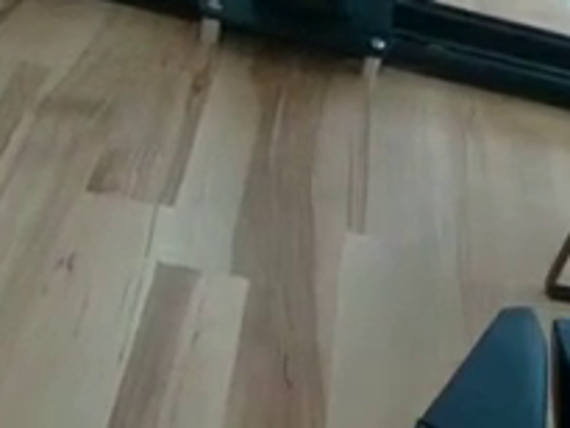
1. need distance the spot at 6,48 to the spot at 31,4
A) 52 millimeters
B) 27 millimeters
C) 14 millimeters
A
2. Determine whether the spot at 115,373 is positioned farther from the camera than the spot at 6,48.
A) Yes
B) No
B
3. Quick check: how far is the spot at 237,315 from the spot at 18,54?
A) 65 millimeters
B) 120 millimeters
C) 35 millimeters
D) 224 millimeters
D
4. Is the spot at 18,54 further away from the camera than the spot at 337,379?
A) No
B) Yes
B
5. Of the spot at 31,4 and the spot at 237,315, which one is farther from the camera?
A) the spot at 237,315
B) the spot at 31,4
B
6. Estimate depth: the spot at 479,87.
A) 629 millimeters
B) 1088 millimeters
A
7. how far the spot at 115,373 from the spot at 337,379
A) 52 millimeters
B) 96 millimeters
B
